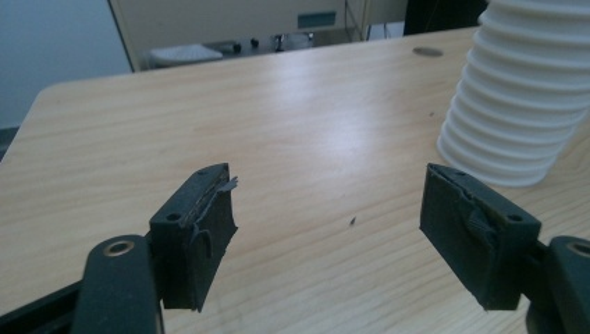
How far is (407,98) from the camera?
1.180ft

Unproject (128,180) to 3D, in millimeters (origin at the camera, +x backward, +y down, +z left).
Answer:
(-240, 10, 133)

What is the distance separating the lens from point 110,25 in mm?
1205

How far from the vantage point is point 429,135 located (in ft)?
0.969

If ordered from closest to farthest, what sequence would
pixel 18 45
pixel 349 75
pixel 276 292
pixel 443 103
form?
pixel 276 292 < pixel 443 103 < pixel 349 75 < pixel 18 45

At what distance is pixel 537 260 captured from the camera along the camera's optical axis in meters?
0.067

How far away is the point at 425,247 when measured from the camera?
19.4 cm

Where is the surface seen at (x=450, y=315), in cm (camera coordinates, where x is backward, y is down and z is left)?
(-16.1, 8.0, -8.3)

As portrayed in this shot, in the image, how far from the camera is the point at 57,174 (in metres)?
0.245

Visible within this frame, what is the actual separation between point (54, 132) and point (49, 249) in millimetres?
158

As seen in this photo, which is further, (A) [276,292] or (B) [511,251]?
(A) [276,292]

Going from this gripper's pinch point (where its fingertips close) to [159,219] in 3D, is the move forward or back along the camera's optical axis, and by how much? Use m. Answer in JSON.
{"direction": "back", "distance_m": 0.044}

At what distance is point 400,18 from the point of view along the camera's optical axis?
5.389ft

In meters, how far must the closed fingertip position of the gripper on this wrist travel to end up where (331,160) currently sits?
0.152

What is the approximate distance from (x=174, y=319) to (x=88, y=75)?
1.466 metres

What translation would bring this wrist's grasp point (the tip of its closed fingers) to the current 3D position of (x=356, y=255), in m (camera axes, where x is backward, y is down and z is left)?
(-0.076, 0.048, -0.029)

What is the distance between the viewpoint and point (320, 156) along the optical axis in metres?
0.268

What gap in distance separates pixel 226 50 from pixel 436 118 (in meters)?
2.078

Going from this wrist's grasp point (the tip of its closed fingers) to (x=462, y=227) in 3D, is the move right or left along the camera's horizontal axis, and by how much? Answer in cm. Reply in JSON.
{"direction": "right", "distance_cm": 3.6}

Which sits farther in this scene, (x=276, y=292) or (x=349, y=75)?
(x=349, y=75)

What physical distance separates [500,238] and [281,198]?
6.61 inches

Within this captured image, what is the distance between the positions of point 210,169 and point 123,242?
0.115 feet

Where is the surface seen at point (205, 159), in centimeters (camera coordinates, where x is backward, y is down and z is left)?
(-26.3, -0.7, 7.8)

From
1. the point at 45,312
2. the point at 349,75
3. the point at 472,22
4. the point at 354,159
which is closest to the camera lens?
the point at 45,312

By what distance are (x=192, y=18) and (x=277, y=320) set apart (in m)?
1.445

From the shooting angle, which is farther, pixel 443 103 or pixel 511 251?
pixel 443 103

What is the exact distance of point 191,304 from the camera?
0.073 meters
